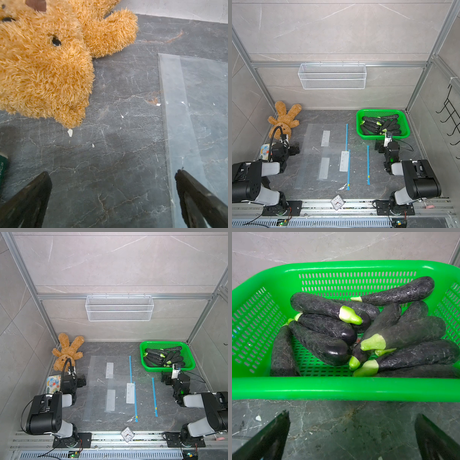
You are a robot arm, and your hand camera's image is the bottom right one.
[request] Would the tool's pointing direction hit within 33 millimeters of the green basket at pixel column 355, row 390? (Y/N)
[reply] Y
